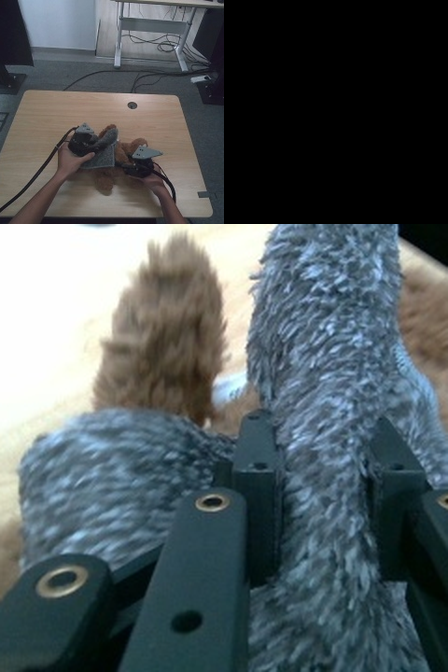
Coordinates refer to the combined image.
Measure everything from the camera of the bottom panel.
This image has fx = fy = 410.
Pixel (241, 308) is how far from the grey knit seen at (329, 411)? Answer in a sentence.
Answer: The grey knit seen at (329, 411) and pixel (241, 308) sit about 24.9 centimeters from each other.
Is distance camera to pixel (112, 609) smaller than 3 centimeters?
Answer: no
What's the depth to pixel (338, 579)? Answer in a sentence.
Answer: Pixel (338, 579) lies at roughly 7.6 centimeters from the camera.
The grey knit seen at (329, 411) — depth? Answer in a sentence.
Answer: The grey knit seen at (329, 411) sits 8.8 centimeters from the camera.
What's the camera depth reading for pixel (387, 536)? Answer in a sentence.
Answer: The scene depth at pixel (387, 536) is 7.8 centimeters.
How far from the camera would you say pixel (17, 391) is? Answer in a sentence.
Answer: By my estimate, pixel (17, 391) is 25.0 centimeters from the camera.
